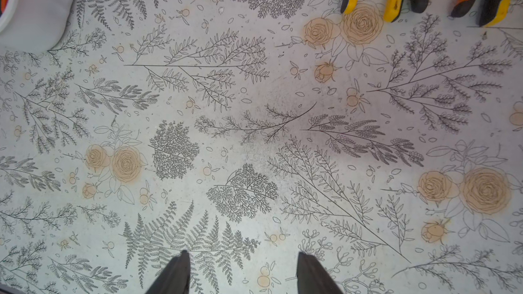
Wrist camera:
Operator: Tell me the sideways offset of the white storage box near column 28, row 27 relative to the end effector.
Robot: left 22.4 cm
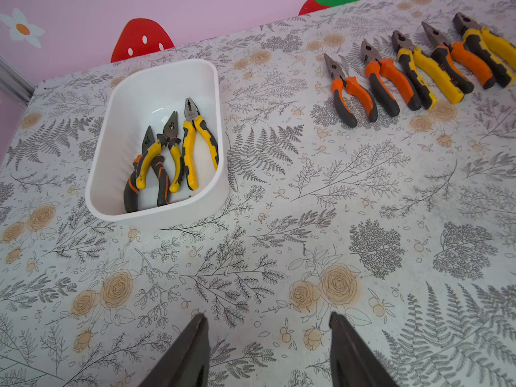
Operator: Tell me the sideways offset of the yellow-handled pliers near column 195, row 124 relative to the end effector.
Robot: left 12.0 cm
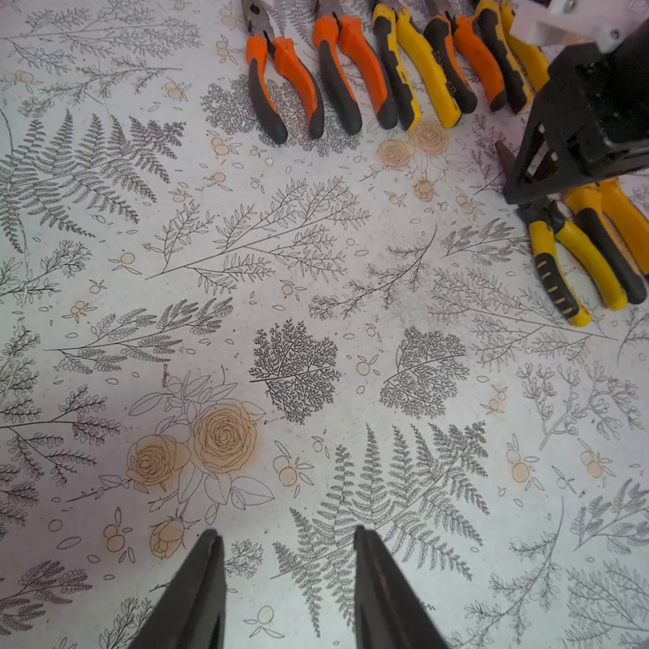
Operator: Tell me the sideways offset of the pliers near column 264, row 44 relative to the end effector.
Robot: left 2.7 cm
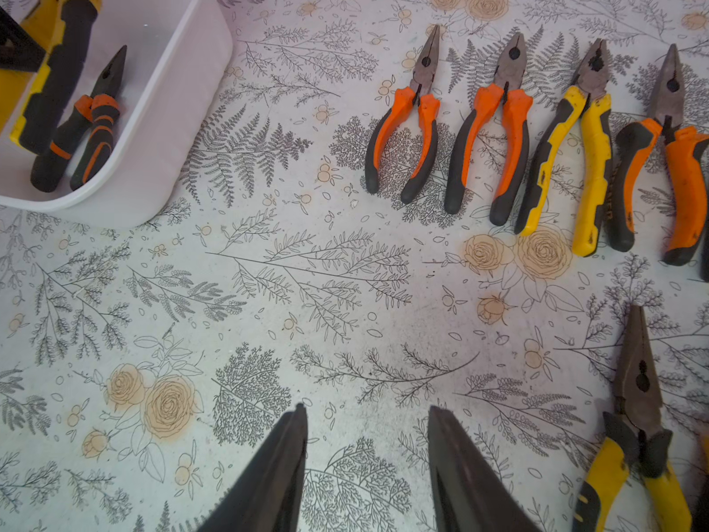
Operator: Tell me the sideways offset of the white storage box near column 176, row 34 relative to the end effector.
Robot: left 14.6 cm
